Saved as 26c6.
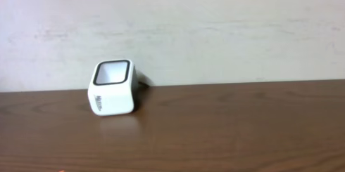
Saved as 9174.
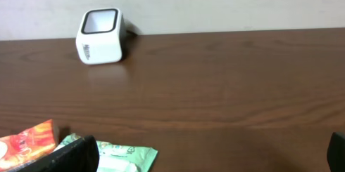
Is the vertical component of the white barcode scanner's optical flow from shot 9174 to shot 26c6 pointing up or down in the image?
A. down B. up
A
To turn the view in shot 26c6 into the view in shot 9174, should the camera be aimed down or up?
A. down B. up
A
